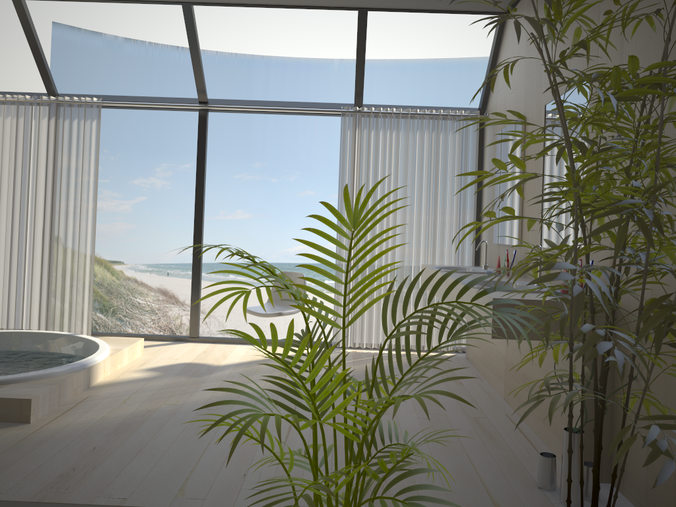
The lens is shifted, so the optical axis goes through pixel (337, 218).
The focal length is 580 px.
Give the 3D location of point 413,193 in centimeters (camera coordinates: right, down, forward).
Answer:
(65, -21, 501)

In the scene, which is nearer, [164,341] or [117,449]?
[117,449]

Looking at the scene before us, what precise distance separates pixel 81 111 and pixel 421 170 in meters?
2.99

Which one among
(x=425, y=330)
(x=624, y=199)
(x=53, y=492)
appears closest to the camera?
(x=624, y=199)

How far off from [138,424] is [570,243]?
244 cm

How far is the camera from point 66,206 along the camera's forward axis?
5.11 meters

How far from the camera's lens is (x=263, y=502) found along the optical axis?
87.2 inches

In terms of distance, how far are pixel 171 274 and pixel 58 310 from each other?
9.97 m

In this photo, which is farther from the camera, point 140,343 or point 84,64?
point 84,64

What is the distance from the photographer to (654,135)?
1.36m

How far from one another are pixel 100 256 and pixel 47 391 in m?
11.7

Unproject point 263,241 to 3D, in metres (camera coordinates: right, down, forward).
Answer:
(-1.95, 0.62, 15.38)

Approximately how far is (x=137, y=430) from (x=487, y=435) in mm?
1789

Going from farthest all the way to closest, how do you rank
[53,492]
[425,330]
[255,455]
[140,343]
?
[425,330], [140,343], [255,455], [53,492]

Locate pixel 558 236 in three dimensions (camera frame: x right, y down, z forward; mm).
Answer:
(1227, 98, 3257)

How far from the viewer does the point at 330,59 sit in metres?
15.5

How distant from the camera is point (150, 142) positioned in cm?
1465

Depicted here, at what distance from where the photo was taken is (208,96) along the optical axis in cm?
1516

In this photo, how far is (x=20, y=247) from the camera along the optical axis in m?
5.07

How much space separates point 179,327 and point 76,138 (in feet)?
34.6

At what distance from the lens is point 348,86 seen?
15.5 meters

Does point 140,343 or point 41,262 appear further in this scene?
point 41,262

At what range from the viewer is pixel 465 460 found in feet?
8.87
